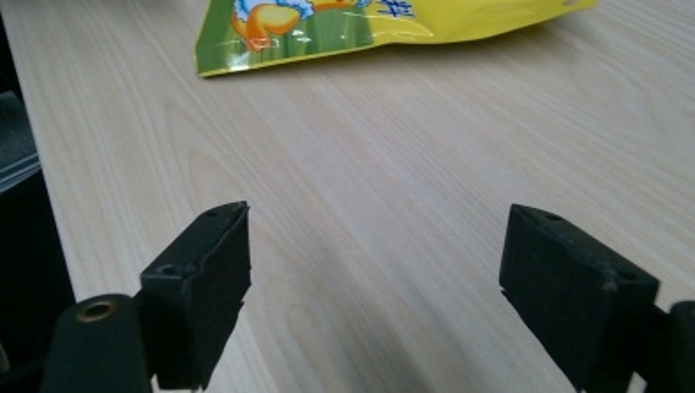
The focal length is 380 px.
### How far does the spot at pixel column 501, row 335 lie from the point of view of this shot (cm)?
Around 13.0 cm.

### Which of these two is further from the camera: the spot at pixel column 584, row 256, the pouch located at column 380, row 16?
The pouch located at column 380, row 16.

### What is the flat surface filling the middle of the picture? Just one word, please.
Table

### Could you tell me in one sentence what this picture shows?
A pair of black gripper jaws is held open over a pale wood-grain table, with a shiny yellow and green packet partly visible beyond them.

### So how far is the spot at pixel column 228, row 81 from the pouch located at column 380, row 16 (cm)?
Around 9.0 cm.

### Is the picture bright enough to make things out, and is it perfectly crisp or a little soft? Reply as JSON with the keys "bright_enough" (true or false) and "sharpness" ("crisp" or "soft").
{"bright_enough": true, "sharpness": "soft"}

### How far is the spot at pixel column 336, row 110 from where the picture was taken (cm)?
Around 19.2 cm.

